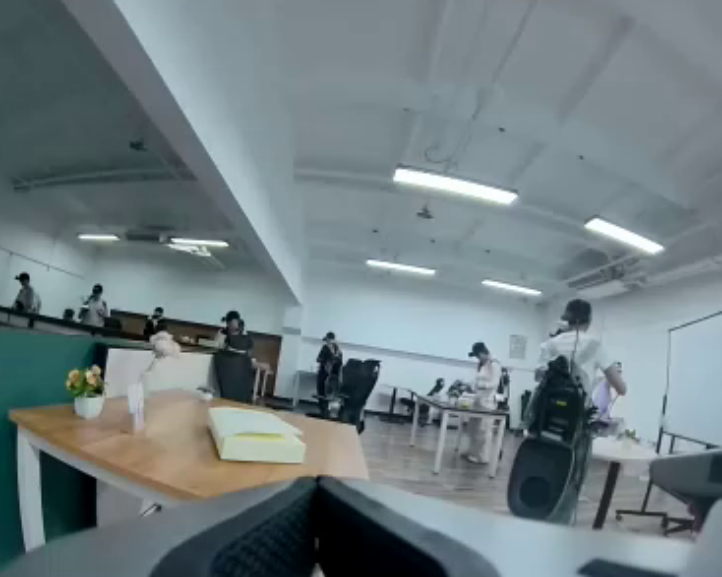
Of the surface at (x=589, y=341) and the surface at (x=132, y=195), which one is farther from the camera? -> The surface at (x=132, y=195)
depth of the surface at (x=278, y=314) -> About 5.47 m
Is the distance from the camera to the surface at (x=469, y=314) smaller than the distance from the camera to the surface at (x=303, y=119)? -> No
Tell me the distance from the camera to the surface at (x=439, y=446). -> About 2.95 m
What is the distance between the camera and the surface at (x=589, y=274)? -> About 4.52 m
